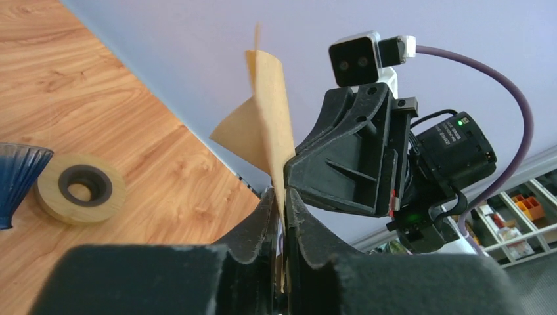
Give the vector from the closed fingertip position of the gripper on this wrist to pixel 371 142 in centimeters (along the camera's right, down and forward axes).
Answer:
(6.6, -3.1, 6.1)

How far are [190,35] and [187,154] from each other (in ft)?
0.802

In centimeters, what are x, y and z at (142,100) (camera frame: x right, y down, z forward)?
(-27.6, -11.7, 55.4)

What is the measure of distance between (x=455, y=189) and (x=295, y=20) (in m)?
0.423

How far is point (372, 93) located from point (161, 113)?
478 mm

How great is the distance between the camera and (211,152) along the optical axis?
636 mm

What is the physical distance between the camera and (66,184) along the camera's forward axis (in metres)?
0.342

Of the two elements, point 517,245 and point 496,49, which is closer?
point 496,49

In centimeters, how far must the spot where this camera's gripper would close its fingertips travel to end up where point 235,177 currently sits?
52.4

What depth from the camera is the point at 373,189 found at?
198 mm

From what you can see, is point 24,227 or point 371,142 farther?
point 24,227

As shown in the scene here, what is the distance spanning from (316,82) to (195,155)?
0.296m

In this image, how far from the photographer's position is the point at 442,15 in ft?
1.671

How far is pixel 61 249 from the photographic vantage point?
12.73 inches

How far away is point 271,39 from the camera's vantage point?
1.851 feet

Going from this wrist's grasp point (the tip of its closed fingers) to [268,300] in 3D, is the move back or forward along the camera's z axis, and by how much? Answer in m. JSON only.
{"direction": "back", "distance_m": 0.092}

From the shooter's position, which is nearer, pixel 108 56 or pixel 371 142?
pixel 371 142

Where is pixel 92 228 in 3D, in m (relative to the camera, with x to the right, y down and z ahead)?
(-0.245, 0.087, 0.361)

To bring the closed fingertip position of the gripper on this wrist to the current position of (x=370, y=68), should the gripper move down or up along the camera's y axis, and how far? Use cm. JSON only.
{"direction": "up", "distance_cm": 9.8}

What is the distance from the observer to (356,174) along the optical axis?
0.194 metres

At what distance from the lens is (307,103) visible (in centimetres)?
62.2

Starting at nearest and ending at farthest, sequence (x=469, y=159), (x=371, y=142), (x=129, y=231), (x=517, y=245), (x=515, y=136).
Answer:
1. (x=371, y=142)
2. (x=469, y=159)
3. (x=129, y=231)
4. (x=515, y=136)
5. (x=517, y=245)

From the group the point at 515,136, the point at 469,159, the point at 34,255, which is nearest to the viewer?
the point at 469,159

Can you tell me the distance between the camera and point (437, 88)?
579 millimetres

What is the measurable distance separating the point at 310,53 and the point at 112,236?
465mm

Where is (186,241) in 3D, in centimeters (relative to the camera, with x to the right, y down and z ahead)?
(-15.8, 13.3, 46.0)

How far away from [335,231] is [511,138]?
0.467 meters
